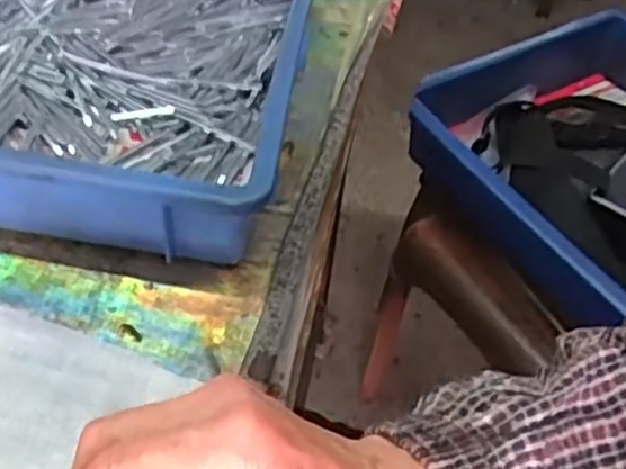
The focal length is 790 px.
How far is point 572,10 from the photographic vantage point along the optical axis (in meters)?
1.984

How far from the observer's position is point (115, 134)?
56.1cm

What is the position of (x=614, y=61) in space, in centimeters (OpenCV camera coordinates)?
(29.9, -17.4, 79.6)

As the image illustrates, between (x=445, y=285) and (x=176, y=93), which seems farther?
(x=445, y=285)

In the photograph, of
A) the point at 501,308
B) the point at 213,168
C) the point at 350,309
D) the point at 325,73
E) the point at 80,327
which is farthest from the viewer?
the point at 350,309

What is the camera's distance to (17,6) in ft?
2.067

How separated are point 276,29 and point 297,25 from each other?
0.341ft

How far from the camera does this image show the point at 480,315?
73.8 cm

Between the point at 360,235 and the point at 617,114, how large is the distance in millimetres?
583

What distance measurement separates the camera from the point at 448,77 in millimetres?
741

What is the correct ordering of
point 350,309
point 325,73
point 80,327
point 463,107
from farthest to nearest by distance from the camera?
point 350,309 → point 463,107 → point 325,73 → point 80,327

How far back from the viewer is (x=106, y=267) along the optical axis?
48.5 centimetres

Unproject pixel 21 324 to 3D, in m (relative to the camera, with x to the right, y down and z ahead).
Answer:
(-0.170, 0.052, 0.450)

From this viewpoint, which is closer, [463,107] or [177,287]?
[177,287]

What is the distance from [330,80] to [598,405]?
38.2cm

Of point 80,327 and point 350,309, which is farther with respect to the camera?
point 350,309

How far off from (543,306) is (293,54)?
329 millimetres

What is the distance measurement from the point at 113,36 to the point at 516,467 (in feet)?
1.539

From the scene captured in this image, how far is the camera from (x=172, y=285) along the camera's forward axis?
0.481 m

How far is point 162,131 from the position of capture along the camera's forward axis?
559 millimetres

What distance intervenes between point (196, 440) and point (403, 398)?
979 mm

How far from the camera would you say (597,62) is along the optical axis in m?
0.799

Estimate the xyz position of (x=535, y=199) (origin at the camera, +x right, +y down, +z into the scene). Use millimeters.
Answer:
(183, -30, 662)
